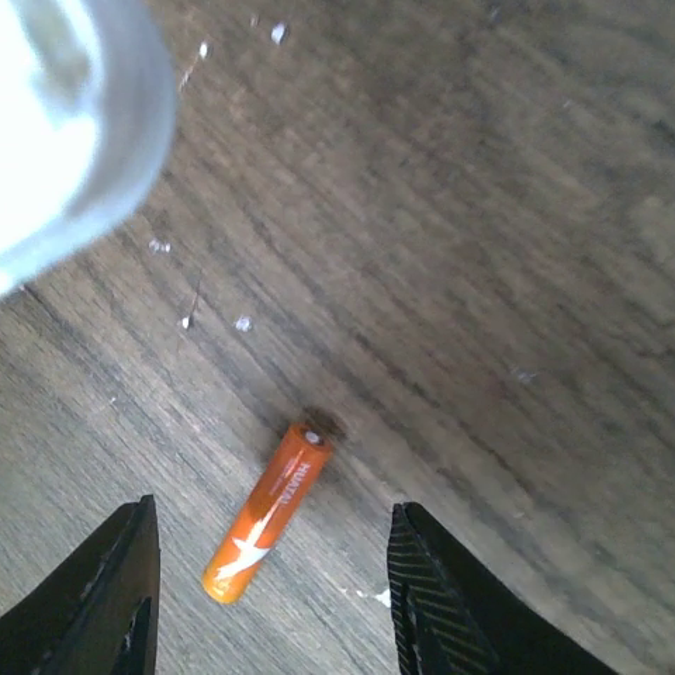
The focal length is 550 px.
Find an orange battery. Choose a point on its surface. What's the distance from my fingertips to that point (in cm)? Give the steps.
Where the fingertips would meet: pixel (294, 535), depth ~ 9.5 cm
Orange battery: pixel (303, 453), depth ~ 11.3 cm
Ahead = object depth - fingertip depth = 11.3 - 9.5 = 1.8 cm
Right of the fingertips ~ 0.2 cm
Down from the fingertips ~ -1.1 cm
Total distance = sqrt(ahead**2 + right**2 + down**2) = sqrt(1.8**2 + 0.2**2 + (-1.1)**2) = 2.1 cm
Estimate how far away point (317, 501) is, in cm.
12.3
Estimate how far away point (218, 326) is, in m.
0.124
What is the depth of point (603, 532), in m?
0.109
